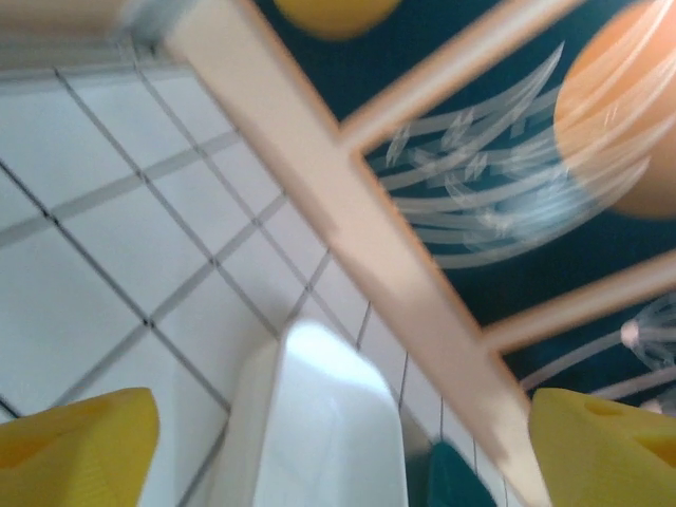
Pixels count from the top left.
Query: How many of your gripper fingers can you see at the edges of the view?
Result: Two
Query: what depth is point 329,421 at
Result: 41 cm, roughly.
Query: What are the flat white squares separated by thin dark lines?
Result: Tiles
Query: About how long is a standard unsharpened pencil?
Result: About 19 centimetres
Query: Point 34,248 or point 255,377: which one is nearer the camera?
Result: The nearer one is point 34,248.
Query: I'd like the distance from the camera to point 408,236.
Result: Its depth is about 56 cm.
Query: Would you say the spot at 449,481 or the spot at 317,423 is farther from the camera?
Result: Farther: the spot at 449,481
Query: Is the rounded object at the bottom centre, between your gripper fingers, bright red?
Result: No, it's white
